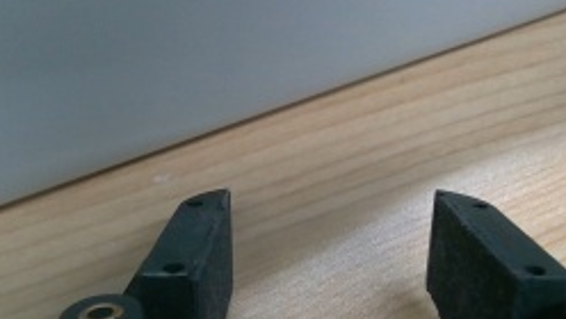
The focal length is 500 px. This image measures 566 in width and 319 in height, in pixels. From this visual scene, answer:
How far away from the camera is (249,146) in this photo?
0.423 feet

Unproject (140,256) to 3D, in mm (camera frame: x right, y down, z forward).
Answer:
(-32, 22, 110)

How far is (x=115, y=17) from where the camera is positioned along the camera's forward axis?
0.08 m

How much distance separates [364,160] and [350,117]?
0.01 meters

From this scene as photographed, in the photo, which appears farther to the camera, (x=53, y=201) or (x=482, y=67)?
(x=482, y=67)

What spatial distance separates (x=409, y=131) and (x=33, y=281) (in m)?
0.10

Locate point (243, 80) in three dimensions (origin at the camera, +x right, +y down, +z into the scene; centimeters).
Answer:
(-0.9, -1.8, 11.4)

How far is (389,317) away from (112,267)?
62 millimetres

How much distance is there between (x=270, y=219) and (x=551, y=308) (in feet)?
0.21

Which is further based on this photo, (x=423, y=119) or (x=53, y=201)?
(x=423, y=119)

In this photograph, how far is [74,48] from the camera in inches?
3.32

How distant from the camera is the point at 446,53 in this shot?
0.15 m

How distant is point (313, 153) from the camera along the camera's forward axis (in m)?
0.13

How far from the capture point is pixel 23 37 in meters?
0.08

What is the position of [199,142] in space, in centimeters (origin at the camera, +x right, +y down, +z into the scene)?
(-2.1, -0.4, 12.8)

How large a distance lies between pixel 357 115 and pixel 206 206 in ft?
0.21

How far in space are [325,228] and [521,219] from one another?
0.165 feet

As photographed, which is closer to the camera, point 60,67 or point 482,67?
point 60,67

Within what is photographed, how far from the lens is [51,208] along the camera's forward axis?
0.377 ft

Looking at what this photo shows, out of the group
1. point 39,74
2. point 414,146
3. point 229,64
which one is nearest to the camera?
point 39,74

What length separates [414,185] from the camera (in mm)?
127

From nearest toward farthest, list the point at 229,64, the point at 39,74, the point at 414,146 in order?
the point at 39,74, the point at 229,64, the point at 414,146

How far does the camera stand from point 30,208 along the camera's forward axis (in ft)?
0.38
